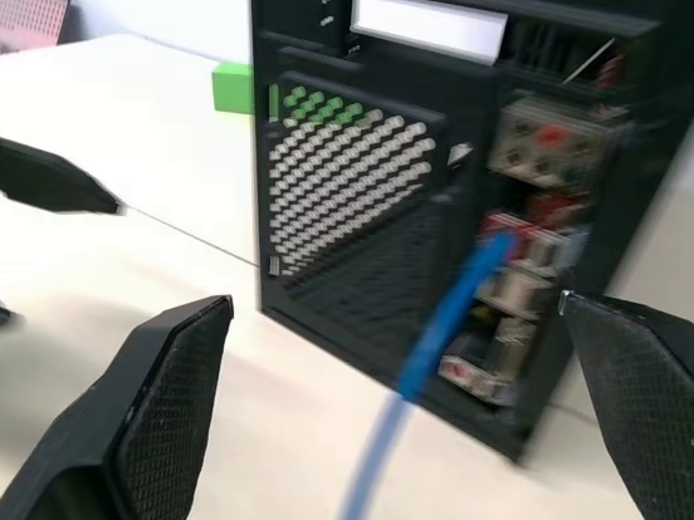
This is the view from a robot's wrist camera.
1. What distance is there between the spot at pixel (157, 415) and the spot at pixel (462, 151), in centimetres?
My estimate is 16.4 centimetres.
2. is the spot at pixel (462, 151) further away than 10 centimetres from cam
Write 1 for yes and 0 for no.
1
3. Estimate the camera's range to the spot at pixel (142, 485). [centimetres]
The depth is 6.2 centimetres.
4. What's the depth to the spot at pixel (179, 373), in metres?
About 0.073 metres from the camera.
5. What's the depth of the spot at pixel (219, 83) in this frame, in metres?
Estimated at 0.567 metres.
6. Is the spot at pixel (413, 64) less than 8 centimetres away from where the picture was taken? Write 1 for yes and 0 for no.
0
